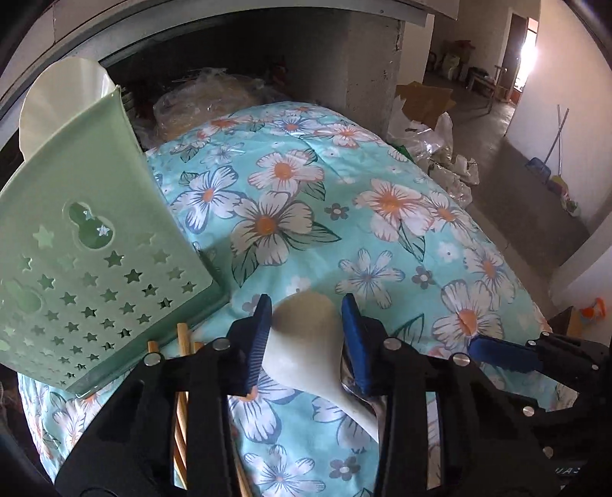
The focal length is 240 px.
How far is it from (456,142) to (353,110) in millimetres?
1452

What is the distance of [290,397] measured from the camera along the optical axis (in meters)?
0.111

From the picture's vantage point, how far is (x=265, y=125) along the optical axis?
27.5 cm

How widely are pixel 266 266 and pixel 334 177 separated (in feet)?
0.343

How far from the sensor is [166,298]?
0.117 meters

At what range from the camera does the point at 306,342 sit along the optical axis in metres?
0.106

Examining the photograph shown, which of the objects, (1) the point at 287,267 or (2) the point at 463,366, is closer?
(2) the point at 463,366

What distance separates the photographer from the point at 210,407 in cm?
4.8

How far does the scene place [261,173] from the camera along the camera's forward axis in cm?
21.1

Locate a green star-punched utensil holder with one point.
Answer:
[88,260]

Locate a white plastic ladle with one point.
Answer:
(306, 344)

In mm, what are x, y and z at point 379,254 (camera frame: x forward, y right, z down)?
(159, 50, 8)

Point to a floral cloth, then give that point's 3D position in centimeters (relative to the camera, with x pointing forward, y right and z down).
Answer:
(383, 214), at (18.0, 6.0, -2.3)

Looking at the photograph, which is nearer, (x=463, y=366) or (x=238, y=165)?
(x=463, y=366)

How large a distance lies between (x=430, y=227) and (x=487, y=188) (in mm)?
1338

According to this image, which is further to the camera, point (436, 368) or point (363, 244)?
point (363, 244)

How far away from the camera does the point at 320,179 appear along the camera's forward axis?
0.206m

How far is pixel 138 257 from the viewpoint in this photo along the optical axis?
8.9cm

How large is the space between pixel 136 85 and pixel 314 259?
69.2cm

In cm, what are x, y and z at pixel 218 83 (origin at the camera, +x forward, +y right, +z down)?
(32.0, -15.6, -27.9)
